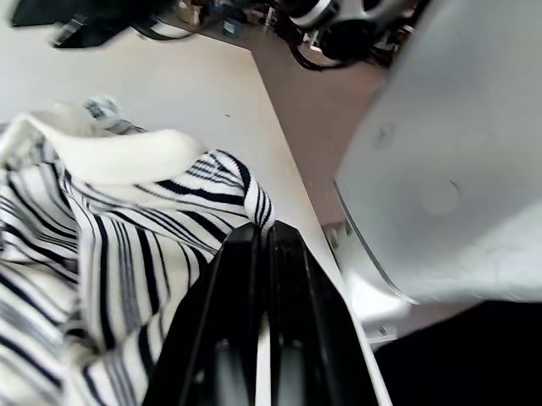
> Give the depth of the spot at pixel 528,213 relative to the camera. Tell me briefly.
0.099 metres or so.
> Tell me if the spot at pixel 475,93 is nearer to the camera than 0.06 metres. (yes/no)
no
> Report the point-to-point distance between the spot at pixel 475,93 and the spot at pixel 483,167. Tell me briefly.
approx 0.033 metres
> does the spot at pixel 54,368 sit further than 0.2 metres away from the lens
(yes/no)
no
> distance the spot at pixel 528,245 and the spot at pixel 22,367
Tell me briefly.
About 0.209 metres, straight-line.
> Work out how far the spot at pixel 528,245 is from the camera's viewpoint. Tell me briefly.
Depth: 0.103 metres.
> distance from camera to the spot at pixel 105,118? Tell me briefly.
Looks like 0.245 metres.
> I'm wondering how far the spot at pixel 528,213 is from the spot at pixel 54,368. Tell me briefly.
Just about 0.196 metres.
